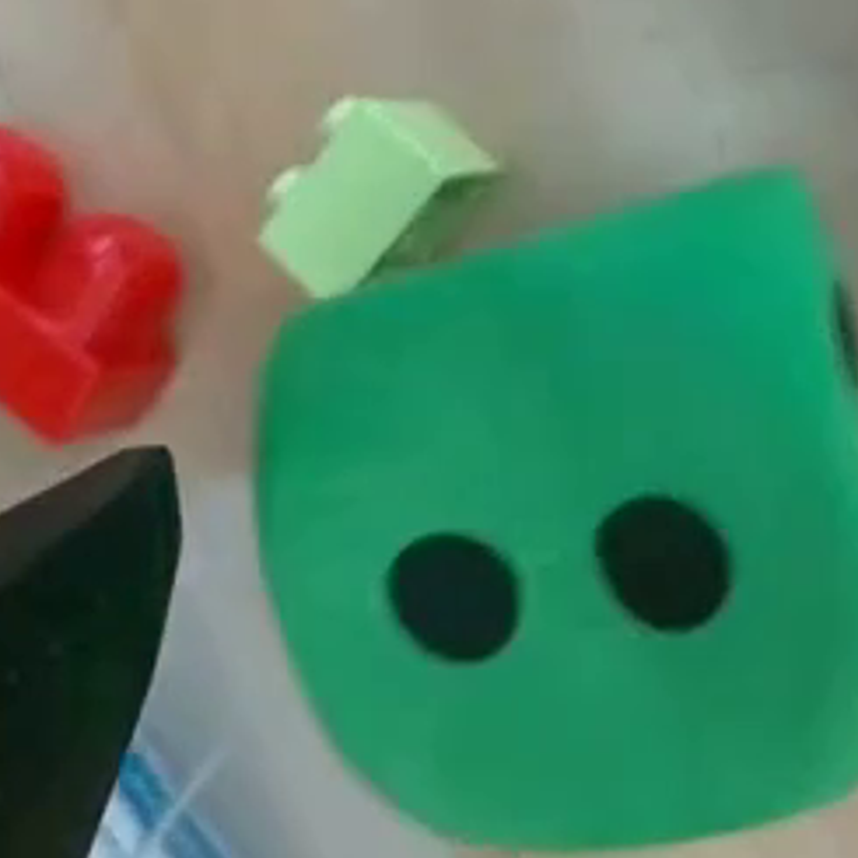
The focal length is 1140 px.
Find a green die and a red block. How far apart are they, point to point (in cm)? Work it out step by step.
Green die: pixel (586, 562), depth ~ 13.7 cm
Red block: pixel (33, 288), depth ~ 21.9 cm
Difference across the image ~ 10.6 cm
Depth difference = 21.9 - 13.7 = 8.2 cm
Straight-line distance = sqrt(difference across the image**2 + depth difference**2) = sqrt(10.6**2 + 8.2**2) = 13.4 cm
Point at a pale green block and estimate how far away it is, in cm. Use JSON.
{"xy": [365, 208], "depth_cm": 18.9}
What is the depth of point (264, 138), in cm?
22.7
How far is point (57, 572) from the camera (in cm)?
8.1
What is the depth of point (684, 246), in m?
0.136
